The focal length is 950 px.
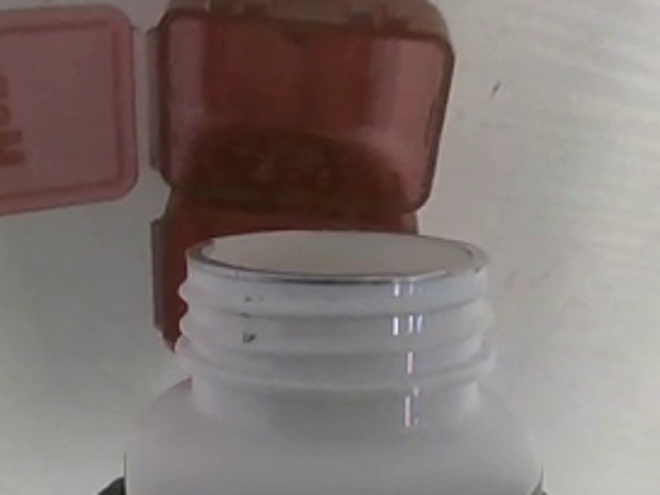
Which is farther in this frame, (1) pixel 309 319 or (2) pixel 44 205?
(2) pixel 44 205

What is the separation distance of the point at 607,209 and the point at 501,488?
7.6 centimetres

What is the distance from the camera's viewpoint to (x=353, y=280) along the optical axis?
9.7cm

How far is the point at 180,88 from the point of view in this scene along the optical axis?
0.432ft

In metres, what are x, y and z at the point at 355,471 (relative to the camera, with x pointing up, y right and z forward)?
(-0.023, 0.003, 0.095)

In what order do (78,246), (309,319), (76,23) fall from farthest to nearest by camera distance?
1. (78,246)
2. (76,23)
3. (309,319)

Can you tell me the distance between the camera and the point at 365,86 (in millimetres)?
129

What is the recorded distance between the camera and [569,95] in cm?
15.2

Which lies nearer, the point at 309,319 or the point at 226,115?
the point at 309,319

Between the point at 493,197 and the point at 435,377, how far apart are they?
0.07 meters

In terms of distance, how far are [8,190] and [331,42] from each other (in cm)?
4.7

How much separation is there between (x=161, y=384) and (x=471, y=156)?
76mm

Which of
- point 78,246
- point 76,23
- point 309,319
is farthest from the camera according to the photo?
point 78,246

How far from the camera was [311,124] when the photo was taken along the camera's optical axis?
0.437ft

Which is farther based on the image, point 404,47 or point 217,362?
point 404,47

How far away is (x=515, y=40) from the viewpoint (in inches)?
5.79

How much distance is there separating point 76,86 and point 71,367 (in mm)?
75

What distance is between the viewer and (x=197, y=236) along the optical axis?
0.14 metres

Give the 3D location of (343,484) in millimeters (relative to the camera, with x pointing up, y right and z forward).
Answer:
(-24, 1, 94)

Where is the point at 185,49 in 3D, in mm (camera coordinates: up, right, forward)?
(25, -19, 127)

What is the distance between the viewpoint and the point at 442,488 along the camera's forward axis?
0.313 ft

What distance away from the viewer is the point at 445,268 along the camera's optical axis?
0.10 m

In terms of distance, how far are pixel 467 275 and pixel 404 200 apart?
4.0 centimetres
